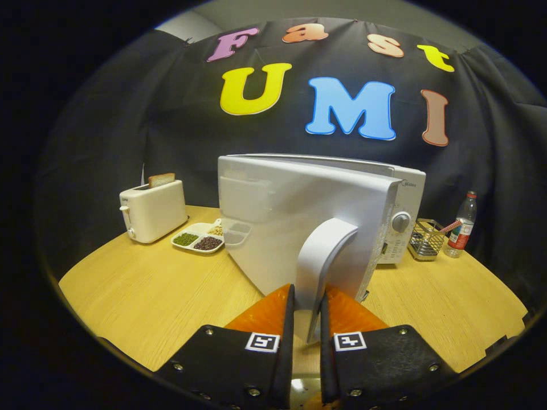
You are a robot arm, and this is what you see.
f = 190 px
How far away from the viewer does the divided dish at (198,237) sit?
A) 47.9 cm
B) 177.7 cm
C) 114.8 cm
D) 74.1 cm
A
How far away from the viewer does the spot at (214,162) sit?
A) 72.9 cm
B) 110.2 cm
C) 251.7 cm
D) 166.6 cm
A
How far away from the viewer does the spot at (407,100) sit?
A) 47.1 cm
B) 83.5 cm
A
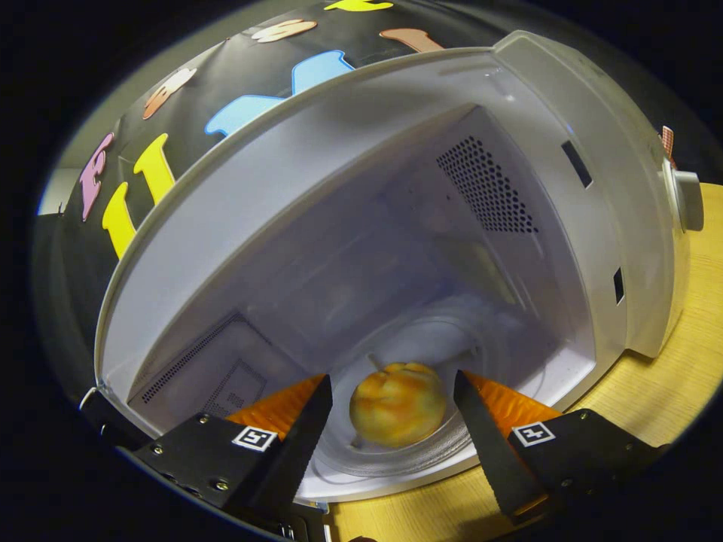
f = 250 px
How far away from the viewer does the spot at (495,412) sit?
A) 7.9 cm
B) 36.7 cm
C) 17.0 cm
A
How far away from the viewer does the spot at (229,354) sit?
A) 9.9 cm
B) 15.3 cm
C) 23.7 cm
C
How far away from the viewer does the spot at (300,399) sit?
A) 10.8 cm
B) 19.6 cm
A
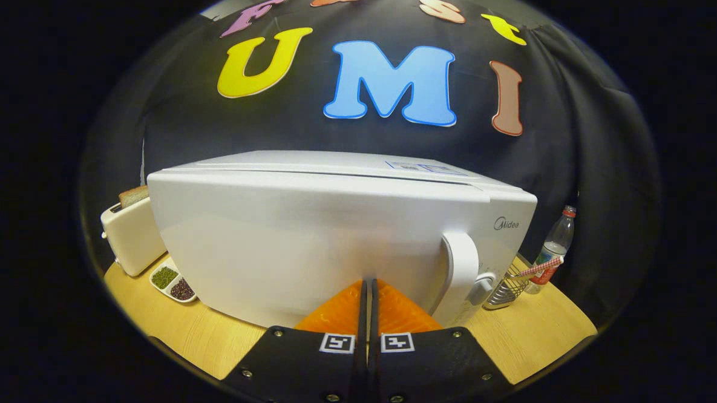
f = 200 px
How far away from the viewer does the microwave door at (294,244) sit?
A) 25.8 cm
B) 18.1 cm
C) 12.7 cm
D) 36.8 cm
C
How far away from the viewer does the spot at (456,138) sit?
A) 44.4 cm
B) 94.3 cm
C) 20.9 cm
A
How far away from the viewer does the spot at (290,285) sit?
A) 22.0 cm
B) 14.3 cm
B
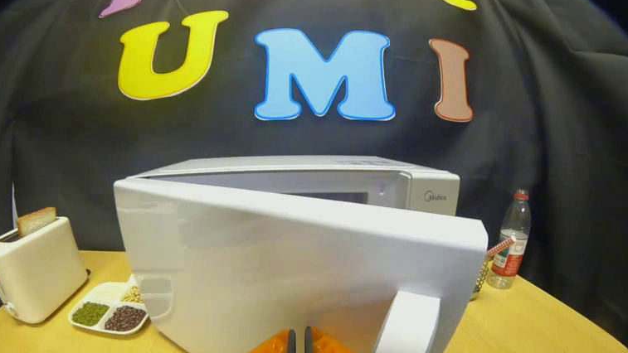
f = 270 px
How far away from the viewer does the spot at (123,84) sit?
A) 234.6 cm
B) 112.4 cm
C) 53.9 cm
C
How far away from the viewer does the spot at (141,205) sit?
A) 127.2 cm
B) 68.0 cm
C) 19.4 cm
D) 36.4 cm
C
How far away from the viewer does the spot at (461,133) sit?
A) 241.2 cm
B) 67.5 cm
C) 35.7 cm
D) 127.6 cm
B
